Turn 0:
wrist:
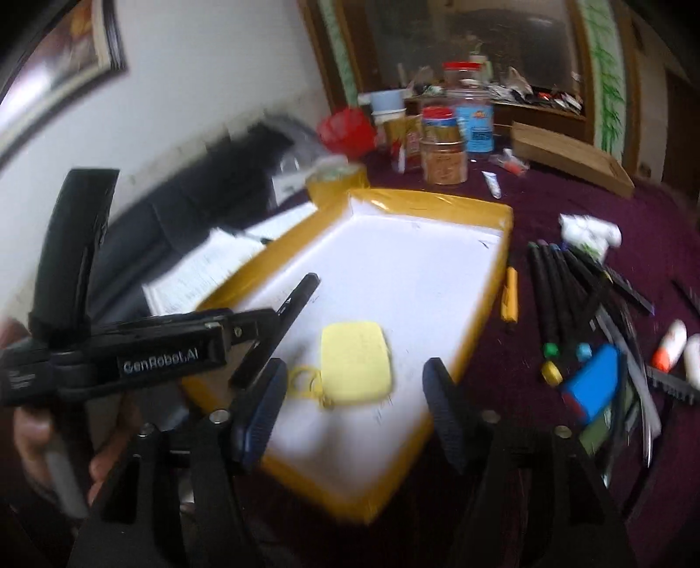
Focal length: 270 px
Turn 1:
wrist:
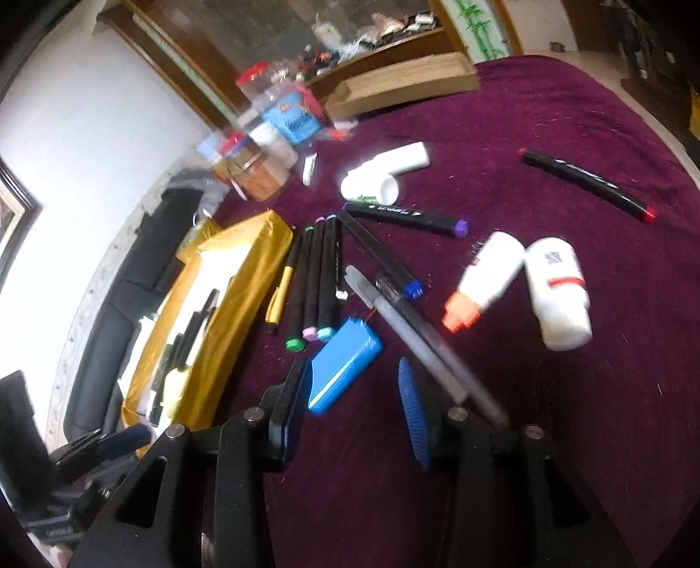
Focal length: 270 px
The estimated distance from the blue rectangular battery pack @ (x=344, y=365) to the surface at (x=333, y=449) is 6.0 cm.
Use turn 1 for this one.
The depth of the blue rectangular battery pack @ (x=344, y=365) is 17.7 cm.
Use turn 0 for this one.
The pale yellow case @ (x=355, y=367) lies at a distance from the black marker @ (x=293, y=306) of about 10.3 cm.
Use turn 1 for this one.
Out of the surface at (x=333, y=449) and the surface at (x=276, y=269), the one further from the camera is the surface at (x=276, y=269).
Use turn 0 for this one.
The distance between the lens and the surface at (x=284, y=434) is 16.5 cm.
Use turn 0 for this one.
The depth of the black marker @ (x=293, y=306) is 24.8 cm.
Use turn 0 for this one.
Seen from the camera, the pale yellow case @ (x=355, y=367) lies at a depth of 17.0 cm.
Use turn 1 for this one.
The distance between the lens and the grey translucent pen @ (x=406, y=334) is 17.4 cm.
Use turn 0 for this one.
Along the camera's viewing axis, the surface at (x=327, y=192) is 40.4 cm out.
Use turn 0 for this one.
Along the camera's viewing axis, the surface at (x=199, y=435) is 6.3 cm out.
